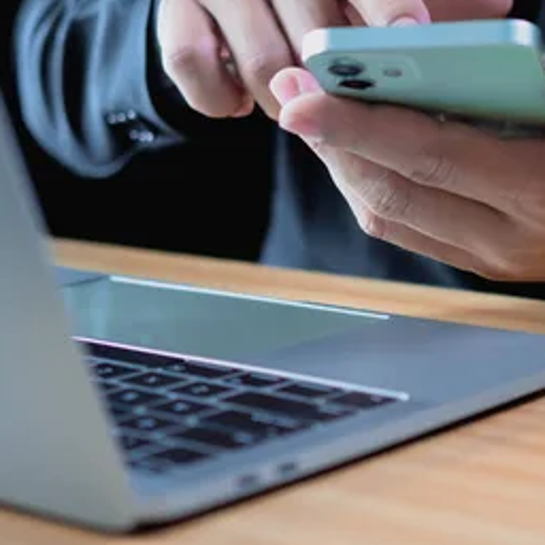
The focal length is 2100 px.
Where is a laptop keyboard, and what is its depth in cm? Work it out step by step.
Pixel: (209, 403)
Edge pixels: (103, 394), (401, 399)
Span in pixels = √((401 - 103)² + (399 - 394)²) = 298 px
Physical span ≈ 7.7 cm
Distance = focal length · physical span / span in pixels = 2100 · 7.7 / 298 = 54.3 cm
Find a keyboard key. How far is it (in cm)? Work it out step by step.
Pixel: (275, 405)
Edge pixels: (224, 399), (318, 411)
Span in pixels = √((318 - 224)² + (411 - 399)²) = 95 px
Physical span ≈ 2.4 cm
Distance = focal length · physical span / span in pixels = 2100 · 2.4 / 95 = 53.1 cm
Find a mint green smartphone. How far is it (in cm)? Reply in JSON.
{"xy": [443, 71], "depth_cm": 59.8}
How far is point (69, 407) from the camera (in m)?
0.47
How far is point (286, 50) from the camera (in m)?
0.76
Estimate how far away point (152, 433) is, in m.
0.52
